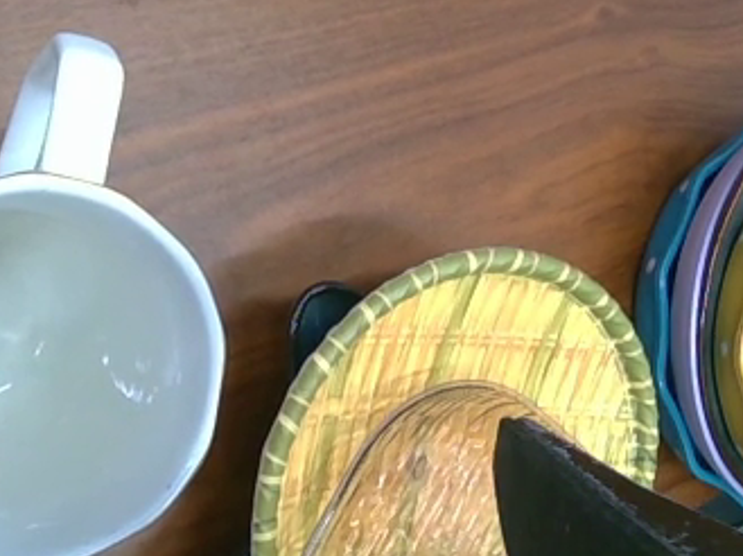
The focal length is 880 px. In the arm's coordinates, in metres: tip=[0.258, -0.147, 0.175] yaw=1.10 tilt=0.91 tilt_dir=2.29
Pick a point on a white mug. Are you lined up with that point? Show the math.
White mug: at (28, 301)
Going straight down, the gripper lands at: (109, 379)
Offset right in the picture ~ -0.009 m
Offset up in the picture ~ 0.017 m
Picture right, in the arm's axes = (cos(yaw), sin(yaw)) = (cos(1.10), sin(1.10)) = (0.454, 0.891)
Picture up, in the arm's axes = (-sin(yaw), cos(yaw)) = (-0.891, 0.454)
Move = offset right * picture right + offset up * picture up = -0.009 * (0.454, 0.891) + 0.017 * (-0.891, 0.454) = (-0.019, 0.000) m
Goal = tip + move = (0.258, -0.147) + (-0.019, 0.000) = (0.239, -0.147) m
Distance to move = sqrt((-0.019)**2 + 0.000**2) = 0.019 m
Lined up (within 0.02 m)? 0.019 < 0.02, so yes
